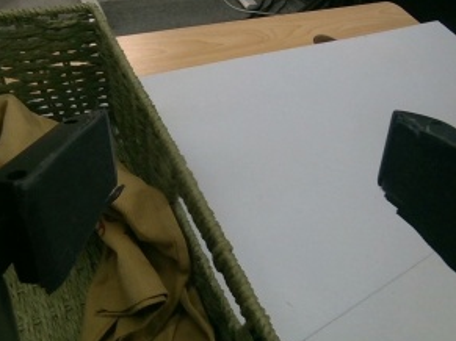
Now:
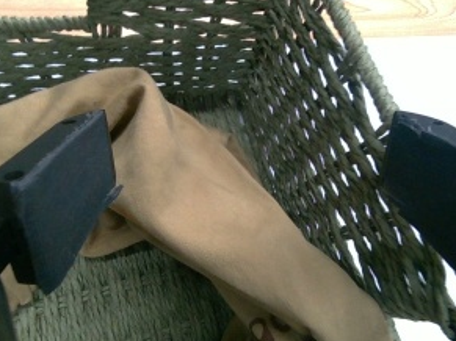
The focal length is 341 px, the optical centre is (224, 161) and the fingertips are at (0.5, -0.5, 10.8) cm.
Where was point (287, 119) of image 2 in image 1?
[136, 127]
